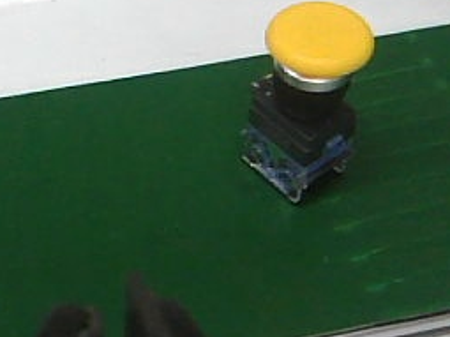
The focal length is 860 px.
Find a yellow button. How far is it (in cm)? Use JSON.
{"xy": [322, 39], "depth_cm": 29.7}
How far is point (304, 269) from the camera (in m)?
0.335
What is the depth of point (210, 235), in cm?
34.7
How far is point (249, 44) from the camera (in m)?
0.519
